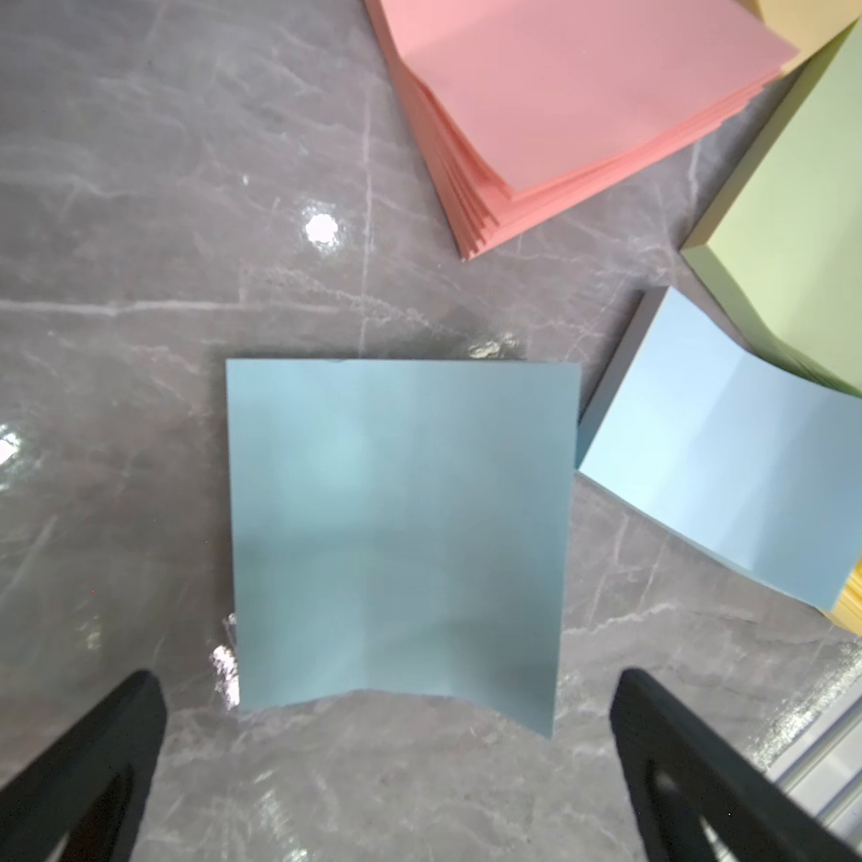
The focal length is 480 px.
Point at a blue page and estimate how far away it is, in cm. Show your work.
Location: (404, 468)
Edges: (233, 535), (565, 549)
Span in pixels = √((565 − 233)² + (549 − 535)²) = 332 px
Real span ≈ 7.5 cm
Depth = focal length × real span / span in pixels = 480 × 7.5 / 332 = 10.8 cm
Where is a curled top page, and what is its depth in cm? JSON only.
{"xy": [557, 85], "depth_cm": 10.2}
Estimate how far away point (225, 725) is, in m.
0.120
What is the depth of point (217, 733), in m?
0.119
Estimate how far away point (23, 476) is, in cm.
10.1
